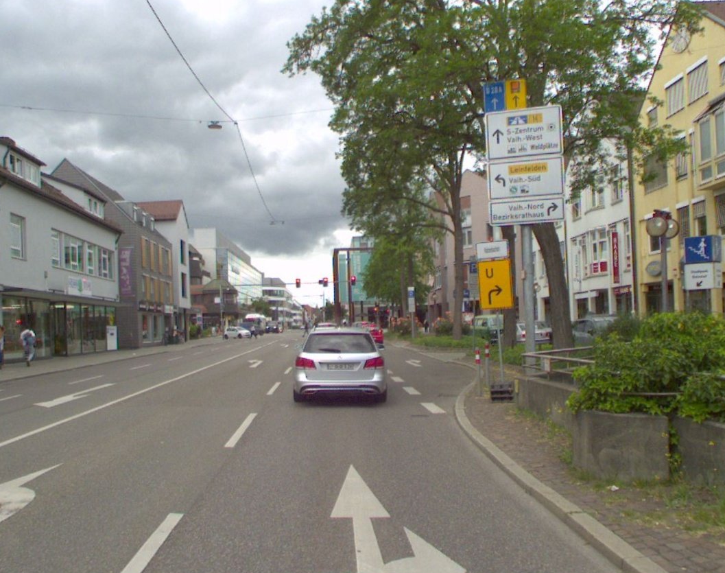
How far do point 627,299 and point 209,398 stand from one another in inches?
1526

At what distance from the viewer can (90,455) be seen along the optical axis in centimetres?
758

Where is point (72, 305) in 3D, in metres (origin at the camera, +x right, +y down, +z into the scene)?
(-17.60, 1.17, 38.90)

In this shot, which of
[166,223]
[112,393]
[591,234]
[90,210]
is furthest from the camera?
[166,223]

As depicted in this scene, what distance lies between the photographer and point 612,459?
614 centimetres

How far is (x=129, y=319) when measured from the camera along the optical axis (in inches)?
1857

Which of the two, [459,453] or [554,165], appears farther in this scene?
[554,165]

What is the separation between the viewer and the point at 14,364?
92.2 ft

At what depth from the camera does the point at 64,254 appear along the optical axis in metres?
34.5

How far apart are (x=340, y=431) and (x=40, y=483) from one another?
13.9 ft

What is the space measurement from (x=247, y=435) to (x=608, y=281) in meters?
37.8

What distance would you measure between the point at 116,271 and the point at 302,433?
123 ft

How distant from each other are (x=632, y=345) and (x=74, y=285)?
1248 inches

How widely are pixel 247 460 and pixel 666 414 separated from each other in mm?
4294

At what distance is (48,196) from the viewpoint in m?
31.5

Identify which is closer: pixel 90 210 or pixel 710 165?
pixel 710 165

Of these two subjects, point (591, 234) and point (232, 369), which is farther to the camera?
point (591, 234)

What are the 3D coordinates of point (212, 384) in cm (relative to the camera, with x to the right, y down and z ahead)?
(-387, 248, 1653)

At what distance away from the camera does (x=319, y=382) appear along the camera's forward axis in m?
11.9

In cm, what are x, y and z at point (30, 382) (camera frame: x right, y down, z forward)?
(-1027, 294, 1970)

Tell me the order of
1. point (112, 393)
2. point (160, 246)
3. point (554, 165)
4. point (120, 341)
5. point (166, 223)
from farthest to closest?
point (166, 223) > point (160, 246) > point (120, 341) > point (112, 393) > point (554, 165)

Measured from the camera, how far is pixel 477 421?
10.1 meters

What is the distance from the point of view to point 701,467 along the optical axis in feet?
18.3
